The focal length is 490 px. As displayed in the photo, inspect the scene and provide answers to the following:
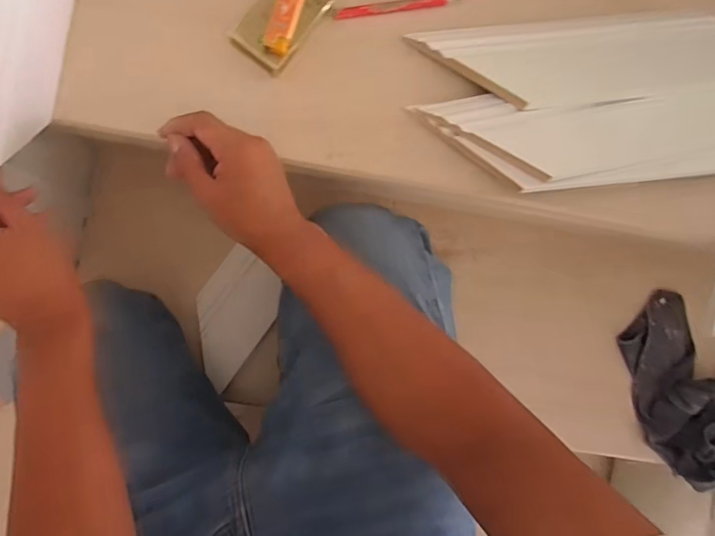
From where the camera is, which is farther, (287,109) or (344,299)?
(287,109)

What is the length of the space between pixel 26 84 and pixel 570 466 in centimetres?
51.7

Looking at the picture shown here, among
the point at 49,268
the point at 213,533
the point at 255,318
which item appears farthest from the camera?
the point at 255,318

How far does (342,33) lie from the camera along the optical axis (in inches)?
18.87

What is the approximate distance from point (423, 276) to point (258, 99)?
10.08 inches

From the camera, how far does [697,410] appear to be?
673 millimetres

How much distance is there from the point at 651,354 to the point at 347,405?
467 mm

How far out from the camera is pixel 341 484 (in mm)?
444

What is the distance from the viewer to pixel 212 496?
44.0 cm

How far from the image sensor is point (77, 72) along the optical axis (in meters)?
0.431

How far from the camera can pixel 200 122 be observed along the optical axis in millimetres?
384

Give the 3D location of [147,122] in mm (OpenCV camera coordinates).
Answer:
(-216, -150, 476)

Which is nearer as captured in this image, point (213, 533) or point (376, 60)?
point (213, 533)

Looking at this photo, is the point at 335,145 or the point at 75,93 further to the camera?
the point at 335,145

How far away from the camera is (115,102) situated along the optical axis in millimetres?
456

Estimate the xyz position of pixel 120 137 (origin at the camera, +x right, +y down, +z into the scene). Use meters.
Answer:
(-0.242, -0.134, 0.472)

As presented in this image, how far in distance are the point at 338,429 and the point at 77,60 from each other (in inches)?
16.59

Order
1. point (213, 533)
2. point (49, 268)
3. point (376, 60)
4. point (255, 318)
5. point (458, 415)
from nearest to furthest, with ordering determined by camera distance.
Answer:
point (49, 268) < point (458, 415) < point (213, 533) < point (376, 60) < point (255, 318)

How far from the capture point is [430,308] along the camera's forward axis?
492mm

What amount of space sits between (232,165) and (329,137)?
17.9cm

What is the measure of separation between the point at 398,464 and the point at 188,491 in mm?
193

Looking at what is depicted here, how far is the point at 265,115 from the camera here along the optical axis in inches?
20.46

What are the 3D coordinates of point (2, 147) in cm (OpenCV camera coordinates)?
(-28.6, -9.7, 36.1)
